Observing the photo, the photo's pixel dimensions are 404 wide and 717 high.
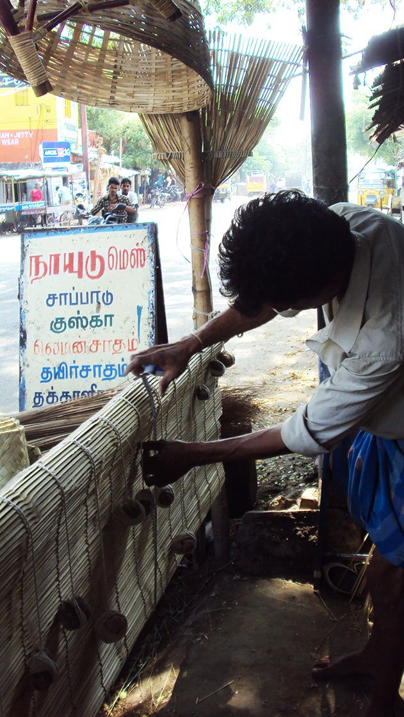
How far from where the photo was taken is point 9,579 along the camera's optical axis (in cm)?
121

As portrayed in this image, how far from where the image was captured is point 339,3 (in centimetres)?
304

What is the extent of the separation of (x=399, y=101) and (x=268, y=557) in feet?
7.34

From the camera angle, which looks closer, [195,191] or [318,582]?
[318,582]

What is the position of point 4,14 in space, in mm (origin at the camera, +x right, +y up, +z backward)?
(-790, 1378, -2666)

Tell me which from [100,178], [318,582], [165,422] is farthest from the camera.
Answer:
[100,178]

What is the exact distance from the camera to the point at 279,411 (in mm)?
4609

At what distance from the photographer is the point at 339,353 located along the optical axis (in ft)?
5.77

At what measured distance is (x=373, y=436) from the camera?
1.91 meters

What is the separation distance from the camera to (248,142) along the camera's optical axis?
417cm

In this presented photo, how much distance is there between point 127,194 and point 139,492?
8979mm

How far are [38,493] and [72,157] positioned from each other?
31274 mm

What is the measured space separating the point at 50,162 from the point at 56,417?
2643 centimetres

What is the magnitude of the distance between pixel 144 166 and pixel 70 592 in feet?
138

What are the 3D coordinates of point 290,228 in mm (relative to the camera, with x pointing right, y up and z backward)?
(199, 291, -1488)

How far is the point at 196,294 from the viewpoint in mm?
4094

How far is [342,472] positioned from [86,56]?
8.25 ft

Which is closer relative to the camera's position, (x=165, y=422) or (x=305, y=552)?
(x=165, y=422)

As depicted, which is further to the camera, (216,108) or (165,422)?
(216,108)

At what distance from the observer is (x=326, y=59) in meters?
3.00

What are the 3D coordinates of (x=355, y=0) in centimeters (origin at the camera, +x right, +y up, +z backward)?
(209, 488, -906)

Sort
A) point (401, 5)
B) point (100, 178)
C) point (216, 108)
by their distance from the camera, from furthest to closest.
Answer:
point (100, 178) → point (401, 5) → point (216, 108)

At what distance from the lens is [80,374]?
363 centimetres
